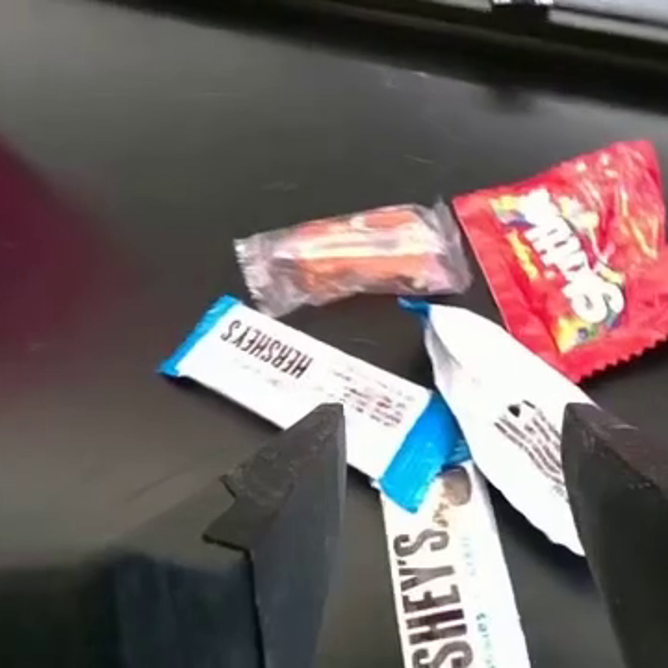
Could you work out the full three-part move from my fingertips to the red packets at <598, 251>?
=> right 5.3 centimetres; up 1.1 centimetres; forward 9.5 centimetres
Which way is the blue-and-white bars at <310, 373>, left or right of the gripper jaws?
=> left
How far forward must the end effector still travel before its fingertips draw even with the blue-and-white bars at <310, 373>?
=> about 6.7 centimetres
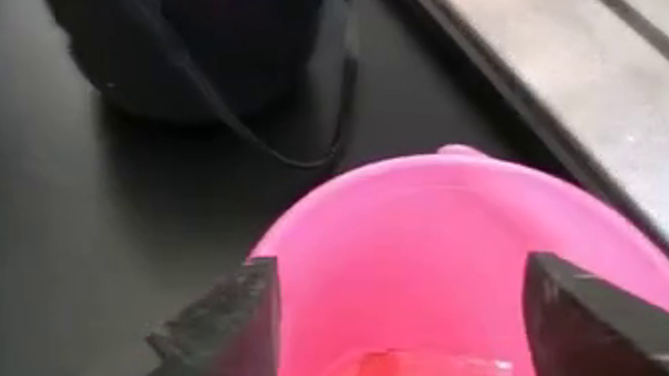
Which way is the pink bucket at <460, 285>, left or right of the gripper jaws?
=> right
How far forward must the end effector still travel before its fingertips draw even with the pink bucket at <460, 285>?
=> about 13.6 centimetres
